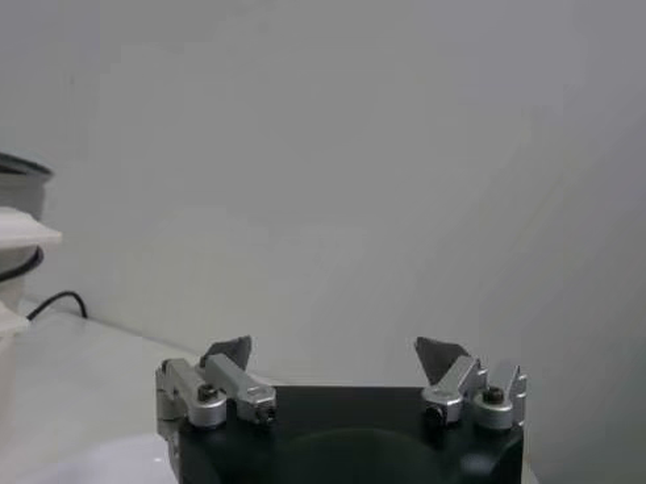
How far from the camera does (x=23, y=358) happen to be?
474mm

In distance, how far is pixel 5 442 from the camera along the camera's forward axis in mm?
345

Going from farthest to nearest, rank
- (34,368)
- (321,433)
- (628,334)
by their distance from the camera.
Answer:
(628,334) > (34,368) > (321,433)

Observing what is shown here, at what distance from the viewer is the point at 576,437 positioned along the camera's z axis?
1.742 ft

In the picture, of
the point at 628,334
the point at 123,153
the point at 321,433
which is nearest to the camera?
the point at 321,433

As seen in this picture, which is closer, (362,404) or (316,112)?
(362,404)

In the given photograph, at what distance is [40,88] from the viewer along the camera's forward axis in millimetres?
612

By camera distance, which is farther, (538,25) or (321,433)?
(538,25)

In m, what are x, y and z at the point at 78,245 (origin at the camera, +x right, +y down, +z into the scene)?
(-0.356, 0.005, 0.617)

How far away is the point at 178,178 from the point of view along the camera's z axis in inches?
23.03

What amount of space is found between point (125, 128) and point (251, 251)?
0.820ft

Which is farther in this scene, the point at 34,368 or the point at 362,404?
the point at 34,368

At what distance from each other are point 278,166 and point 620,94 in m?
0.403

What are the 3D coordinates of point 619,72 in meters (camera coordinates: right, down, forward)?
(0.329, -0.188, 0.481)

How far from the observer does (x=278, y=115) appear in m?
0.555

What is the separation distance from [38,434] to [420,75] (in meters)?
0.538

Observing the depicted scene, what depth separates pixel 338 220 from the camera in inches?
21.69

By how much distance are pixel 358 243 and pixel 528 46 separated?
300 mm

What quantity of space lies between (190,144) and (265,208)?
13.7 cm

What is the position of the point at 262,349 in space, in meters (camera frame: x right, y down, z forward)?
(-0.083, 0.146, 0.583)

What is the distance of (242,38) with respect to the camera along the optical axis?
0.557 m

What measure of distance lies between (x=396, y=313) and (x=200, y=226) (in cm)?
28.5

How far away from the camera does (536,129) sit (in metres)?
0.501
